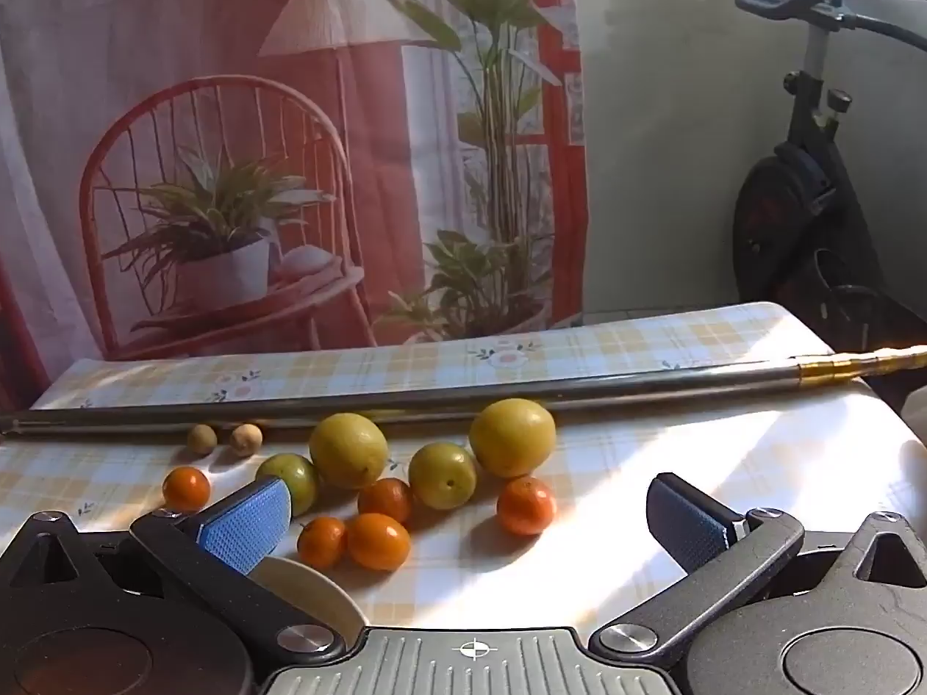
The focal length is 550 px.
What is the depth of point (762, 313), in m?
0.563
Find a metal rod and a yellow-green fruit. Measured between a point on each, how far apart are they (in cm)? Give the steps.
Metal rod: at (454, 404), depth ≈ 43.7 cm
Yellow-green fruit: at (348, 447), depth ≈ 36.8 cm
Gap in the image plane ≈ 7.5 cm
Depth gap = 43.7 − 36.8 = 6.9 cm
Distance = √(gap in the image plane² + depth gap²) = √(7.5² + 6.9²) = 10.2 cm
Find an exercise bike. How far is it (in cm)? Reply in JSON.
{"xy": [781, 205], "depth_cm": 107.4}
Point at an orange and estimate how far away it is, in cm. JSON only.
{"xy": [376, 540], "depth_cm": 31.1}
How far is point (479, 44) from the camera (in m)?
0.816
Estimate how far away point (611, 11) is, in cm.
116.9
